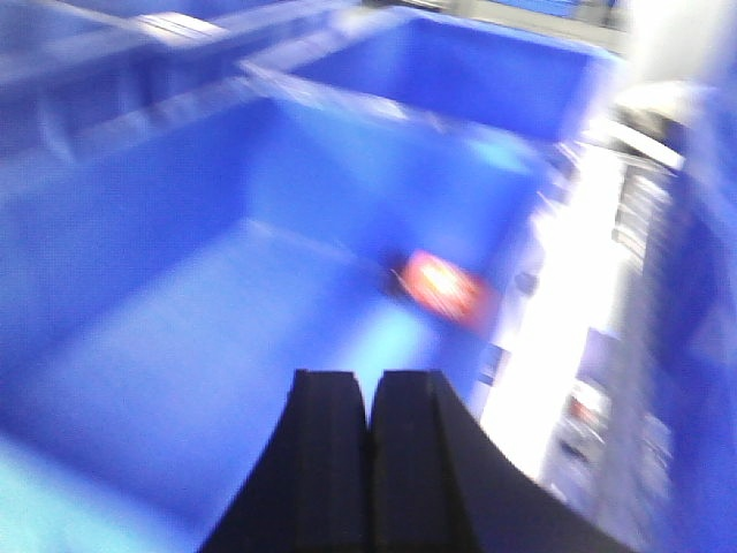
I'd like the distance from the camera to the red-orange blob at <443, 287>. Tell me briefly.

Roughly 546 millimeters.

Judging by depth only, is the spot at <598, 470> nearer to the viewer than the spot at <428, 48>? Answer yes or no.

Yes.

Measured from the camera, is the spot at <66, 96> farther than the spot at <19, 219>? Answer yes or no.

Yes.

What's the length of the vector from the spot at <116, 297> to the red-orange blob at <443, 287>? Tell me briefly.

About 290 millimeters, straight-line.

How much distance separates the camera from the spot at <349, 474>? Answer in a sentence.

I'd say 85 millimeters.

